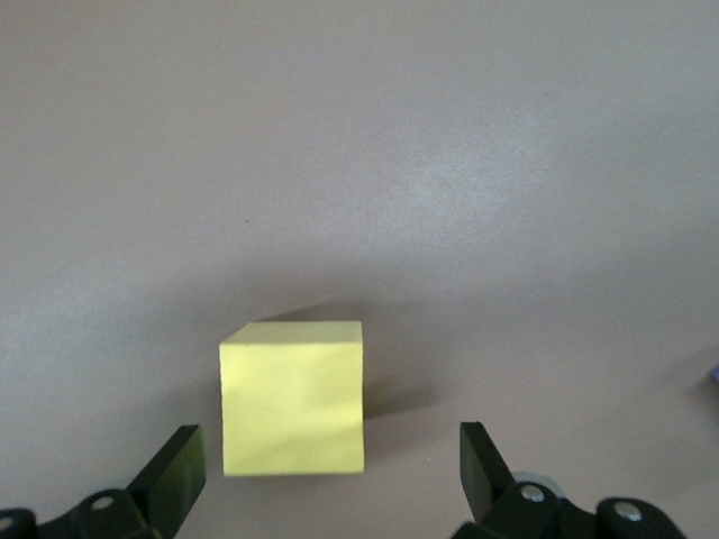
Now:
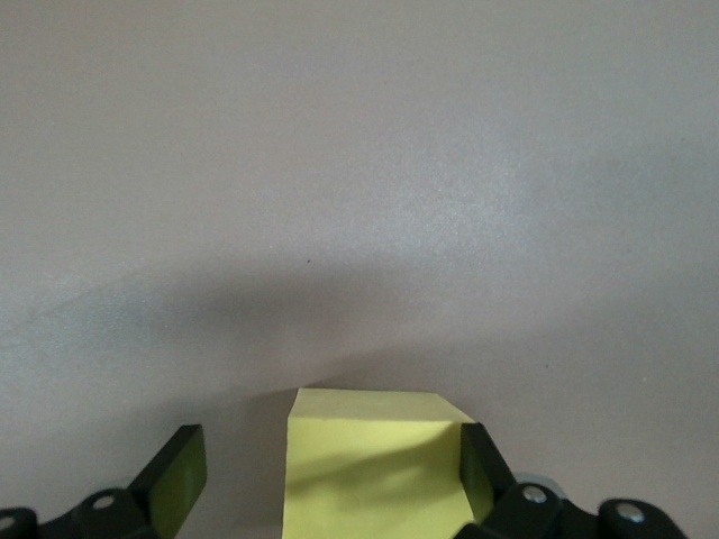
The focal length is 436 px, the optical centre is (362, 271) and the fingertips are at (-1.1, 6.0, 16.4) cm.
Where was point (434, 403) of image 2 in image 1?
[351, 329]
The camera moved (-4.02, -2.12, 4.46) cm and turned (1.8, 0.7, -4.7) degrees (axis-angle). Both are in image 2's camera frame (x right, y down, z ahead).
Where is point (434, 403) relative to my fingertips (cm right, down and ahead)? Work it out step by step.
Same point in image 1: (351, 329)
Lens distortion: small
With the camera's turn undone = (351, 329) rotated by (-1.8, -0.7, 4.7) degrees = (340, 342)
Disparity in x = 340 - 434 = -94 px
Pixels from centre = 340 - 362 = -22 px
Depth = (focal length * move right - pixels from centre * move ahead) / disparity = (436 * (-4.02) - (-22) * 4.46) / (-94) = (-1752.72 - (-98.12)) / (-94) = -1654.6 / (-94) = 17.6 cm
Right of the camera = (x - centre x) * depth / focal length = (434 - 362) * 17.6 / 436 = 2.9 cm
Down from the camera = (y - centre y) * depth / focal length = (403 - 271) * 17.6 / 436 = 5.3 cm
From the fingertips = (right, down, depth) - fingertips = (2.9, 5.3, 17.6) - (-1.1, 6.0, 16.4) = (4.0, -0.7, 1.2) cm
Is that point where the fingertips would close? maybe
